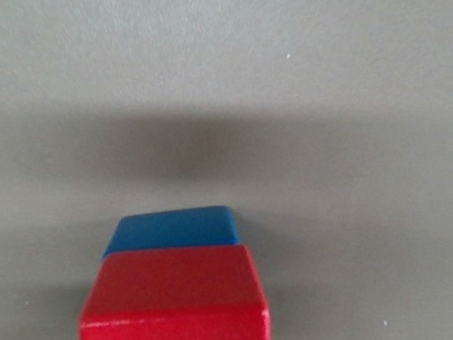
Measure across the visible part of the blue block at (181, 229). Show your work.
Physical span: about 4.9 cm
Opposite edges: (113, 236), (235, 224)
Span in the image = sqrt((235 - 113)^2 + (236 - 224)^2) = 123 px
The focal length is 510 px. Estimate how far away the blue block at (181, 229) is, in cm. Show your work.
Distance from the camera = focal length * physical span / span in the image = 510 * 4.9 / 123 = 20.3 cm
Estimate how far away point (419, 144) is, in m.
0.221
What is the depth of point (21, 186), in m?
0.217
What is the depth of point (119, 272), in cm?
15.8
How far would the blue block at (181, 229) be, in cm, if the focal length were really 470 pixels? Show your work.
Distance from the camera = focal length * physical span / span in the image = 470 * 4.9 / 123 = 18.7 cm
